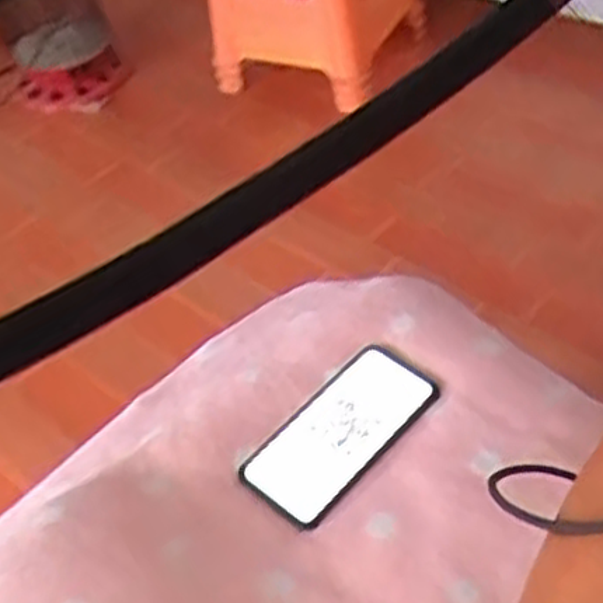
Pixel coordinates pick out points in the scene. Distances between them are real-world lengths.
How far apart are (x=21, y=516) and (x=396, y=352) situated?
1.045 ft

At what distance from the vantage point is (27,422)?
5.191ft

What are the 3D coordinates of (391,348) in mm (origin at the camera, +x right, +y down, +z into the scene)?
(78, 40, 778)

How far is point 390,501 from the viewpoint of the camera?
0.673 metres

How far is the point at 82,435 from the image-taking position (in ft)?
5.566

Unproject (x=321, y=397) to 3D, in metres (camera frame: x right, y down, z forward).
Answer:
(0.017, 0.078, 0.746)

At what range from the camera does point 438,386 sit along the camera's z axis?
2.427ft

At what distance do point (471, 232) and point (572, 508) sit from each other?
122.0 centimetres

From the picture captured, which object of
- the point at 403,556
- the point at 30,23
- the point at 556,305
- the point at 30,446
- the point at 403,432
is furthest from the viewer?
the point at 30,23

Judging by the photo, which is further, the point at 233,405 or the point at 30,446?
the point at 30,446

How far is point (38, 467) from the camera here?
1630 millimetres

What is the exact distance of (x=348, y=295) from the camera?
845 millimetres

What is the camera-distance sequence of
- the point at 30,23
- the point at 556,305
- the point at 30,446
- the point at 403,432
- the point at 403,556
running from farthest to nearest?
the point at 30,23, the point at 30,446, the point at 556,305, the point at 403,432, the point at 403,556

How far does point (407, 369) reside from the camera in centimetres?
74.6

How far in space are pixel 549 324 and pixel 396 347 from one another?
0.728m

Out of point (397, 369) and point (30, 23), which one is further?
point (30, 23)

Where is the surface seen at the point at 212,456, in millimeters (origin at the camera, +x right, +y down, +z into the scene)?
(-68, 120, 720)

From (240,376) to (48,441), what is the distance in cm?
95.8

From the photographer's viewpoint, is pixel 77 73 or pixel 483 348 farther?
pixel 77 73

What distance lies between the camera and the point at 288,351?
31.64 inches

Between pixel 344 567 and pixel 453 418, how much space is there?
15.0 centimetres

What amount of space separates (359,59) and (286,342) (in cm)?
111.6

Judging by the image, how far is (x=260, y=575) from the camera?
63.9cm
